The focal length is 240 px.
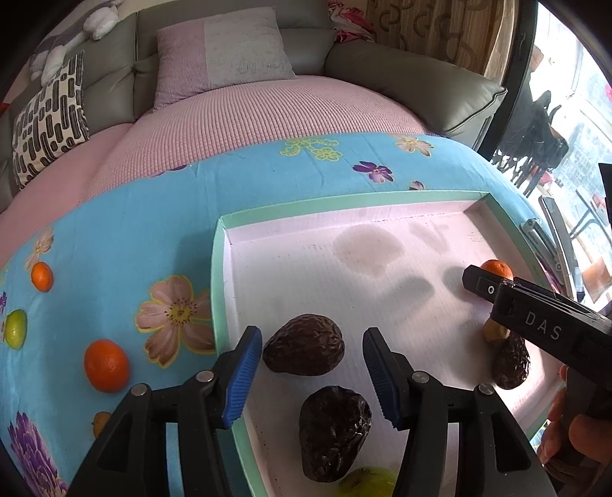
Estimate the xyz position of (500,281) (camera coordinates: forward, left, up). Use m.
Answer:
(0.112, -0.120, -0.008)

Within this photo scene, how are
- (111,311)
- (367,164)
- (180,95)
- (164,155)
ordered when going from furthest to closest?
1. (180,95)
2. (164,155)
3. (367,164)
4. (111,311)

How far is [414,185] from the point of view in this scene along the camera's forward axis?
248 millimetres

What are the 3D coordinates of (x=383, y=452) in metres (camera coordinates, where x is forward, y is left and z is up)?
(0.106, -0.045, -0.111)

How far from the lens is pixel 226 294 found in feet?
0.474

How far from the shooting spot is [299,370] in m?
0.119

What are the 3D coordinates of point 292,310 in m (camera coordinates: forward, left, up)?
(0.155, 0.012, -0.027)

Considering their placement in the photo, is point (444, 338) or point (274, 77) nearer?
point (444, 338)

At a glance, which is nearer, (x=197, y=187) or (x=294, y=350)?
(x=294, y=350)

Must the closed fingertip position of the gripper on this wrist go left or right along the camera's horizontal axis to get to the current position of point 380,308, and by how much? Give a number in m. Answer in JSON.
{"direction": "right", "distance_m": 0.049}

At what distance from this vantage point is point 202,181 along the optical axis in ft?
0.762

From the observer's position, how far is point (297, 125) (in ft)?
1.099

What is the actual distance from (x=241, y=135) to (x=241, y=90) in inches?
10.04

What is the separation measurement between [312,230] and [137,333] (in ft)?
0.543

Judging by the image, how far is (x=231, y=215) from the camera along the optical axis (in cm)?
16.0

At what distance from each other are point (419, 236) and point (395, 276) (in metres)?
0.055

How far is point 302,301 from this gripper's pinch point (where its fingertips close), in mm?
32

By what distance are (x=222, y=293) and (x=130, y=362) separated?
0.317ft

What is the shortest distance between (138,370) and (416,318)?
0.206 meters

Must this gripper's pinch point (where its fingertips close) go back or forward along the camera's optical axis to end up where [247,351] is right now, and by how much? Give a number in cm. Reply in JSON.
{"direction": "back", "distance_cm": 4.2}

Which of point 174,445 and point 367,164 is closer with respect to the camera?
point 174,445

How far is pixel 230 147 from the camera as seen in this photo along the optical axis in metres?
0.305

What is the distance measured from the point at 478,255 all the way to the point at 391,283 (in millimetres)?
113

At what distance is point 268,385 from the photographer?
0.420 ft

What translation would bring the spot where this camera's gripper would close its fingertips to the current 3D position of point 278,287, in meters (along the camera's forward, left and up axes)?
(0.033, 0.022, 0.022)

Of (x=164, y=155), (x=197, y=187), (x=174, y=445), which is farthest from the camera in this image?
(x=164, y=155)

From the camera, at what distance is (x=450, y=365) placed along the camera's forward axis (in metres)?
0.136
